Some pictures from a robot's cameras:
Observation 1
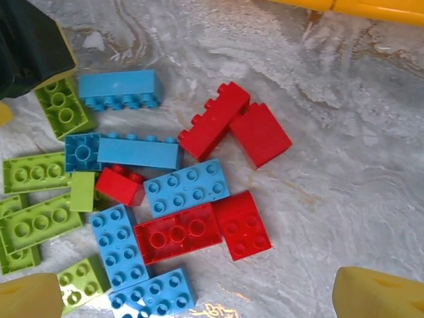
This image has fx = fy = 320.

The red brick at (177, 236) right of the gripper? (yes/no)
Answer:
no
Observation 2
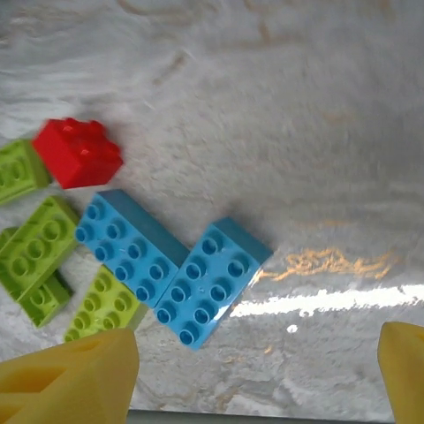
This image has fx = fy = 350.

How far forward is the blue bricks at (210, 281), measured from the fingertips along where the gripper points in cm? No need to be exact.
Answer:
7 centimeters
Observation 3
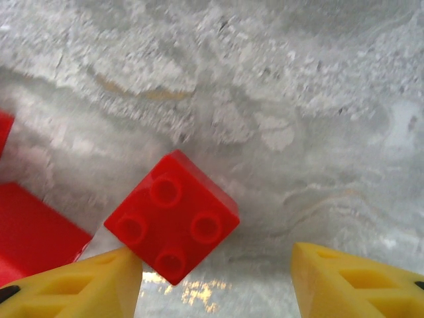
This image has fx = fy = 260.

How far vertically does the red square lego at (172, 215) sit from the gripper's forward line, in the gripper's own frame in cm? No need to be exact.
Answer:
2 centimeters up
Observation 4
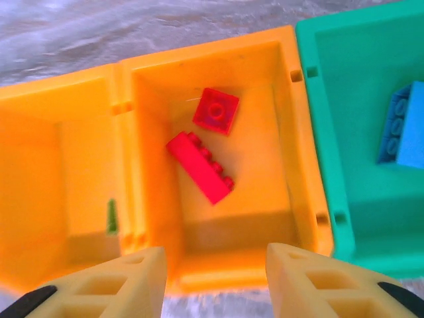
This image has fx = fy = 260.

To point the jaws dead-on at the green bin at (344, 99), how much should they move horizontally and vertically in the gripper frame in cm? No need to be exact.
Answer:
12 centimeters to the right / 2 centimeters up
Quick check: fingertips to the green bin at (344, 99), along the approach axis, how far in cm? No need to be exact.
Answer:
16 centimeters
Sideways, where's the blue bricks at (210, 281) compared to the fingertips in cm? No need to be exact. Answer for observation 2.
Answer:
2 centimeters to the left
